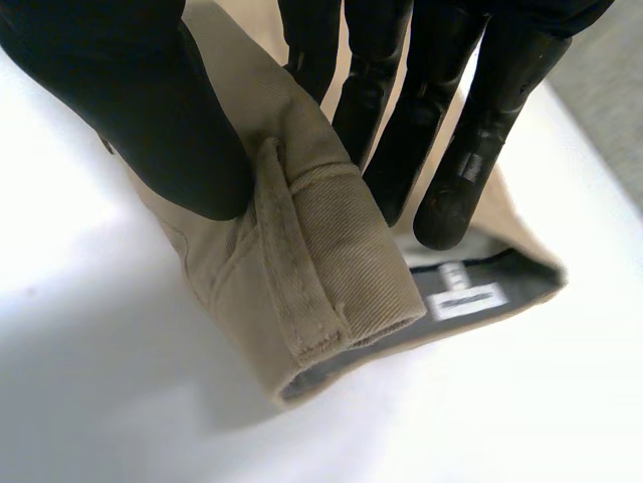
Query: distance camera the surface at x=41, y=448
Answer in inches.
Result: The depth is 10 inches.
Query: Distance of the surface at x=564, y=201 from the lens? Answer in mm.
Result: The camera is 515 millimeters from the surface at x=564, y=201.
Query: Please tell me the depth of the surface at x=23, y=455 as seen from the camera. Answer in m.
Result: It's 0.25 meters away.
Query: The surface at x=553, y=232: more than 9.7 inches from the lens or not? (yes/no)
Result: yes
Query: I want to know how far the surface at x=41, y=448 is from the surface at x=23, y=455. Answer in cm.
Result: Around 1 centimeter, point to point.
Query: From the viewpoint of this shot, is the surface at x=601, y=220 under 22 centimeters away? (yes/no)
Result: no
